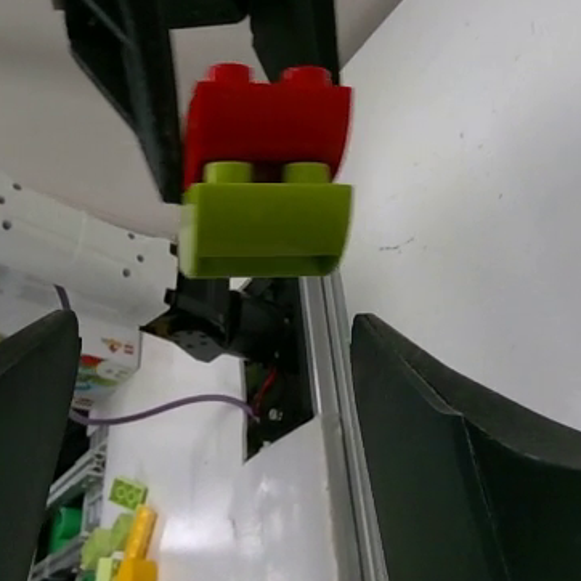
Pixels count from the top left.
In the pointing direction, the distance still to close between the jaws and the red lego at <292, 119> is 1.6 cm.
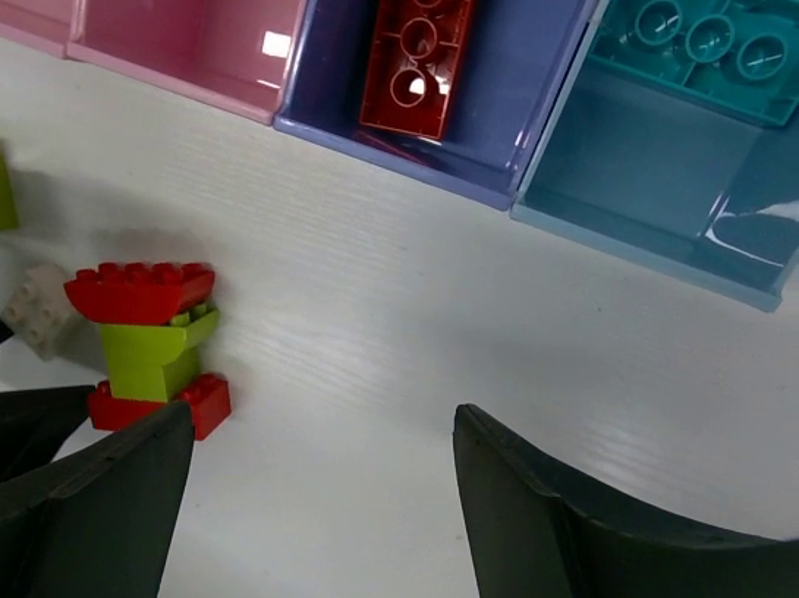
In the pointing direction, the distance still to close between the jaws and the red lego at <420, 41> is 12.9 cm.
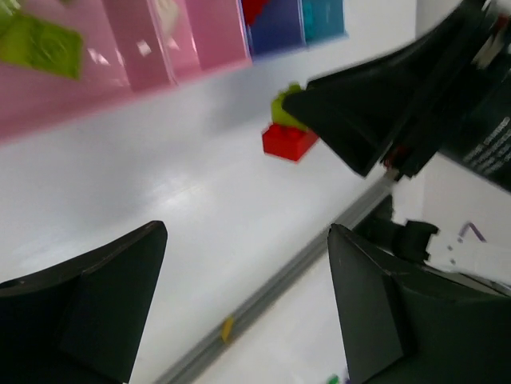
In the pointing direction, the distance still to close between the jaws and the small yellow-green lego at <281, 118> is 11.6 cm.
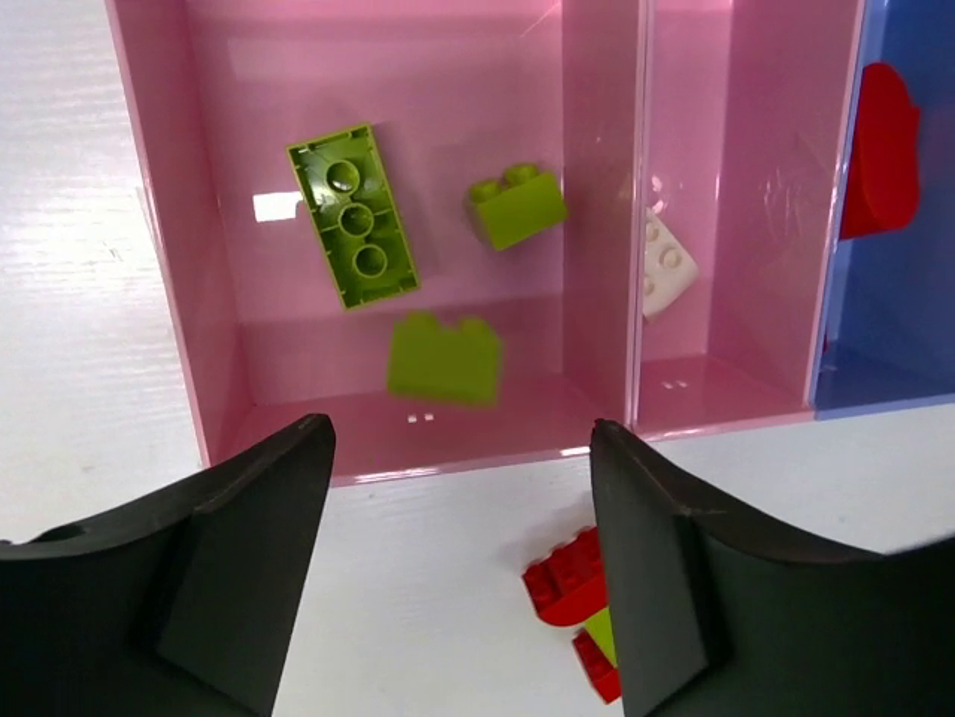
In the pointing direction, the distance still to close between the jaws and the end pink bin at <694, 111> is 16.4 cm.
